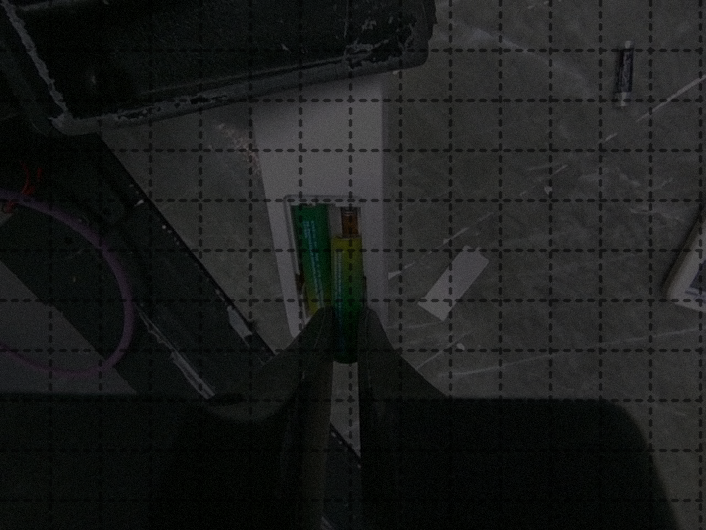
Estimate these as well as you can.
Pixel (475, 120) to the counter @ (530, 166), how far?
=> about 0.053 m
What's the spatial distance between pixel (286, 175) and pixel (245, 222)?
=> about 0.224 m
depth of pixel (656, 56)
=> about 0.300 m
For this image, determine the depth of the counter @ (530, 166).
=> about 0.322 m
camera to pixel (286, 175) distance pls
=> about 0.122 m
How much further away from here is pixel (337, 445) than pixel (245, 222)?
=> about 0.056 m
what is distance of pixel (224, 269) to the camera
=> about 0.346 m
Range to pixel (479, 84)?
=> about 0.306 m
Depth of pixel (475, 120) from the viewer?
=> about 0.313 m
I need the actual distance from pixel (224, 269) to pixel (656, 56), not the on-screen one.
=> about 0.352 m
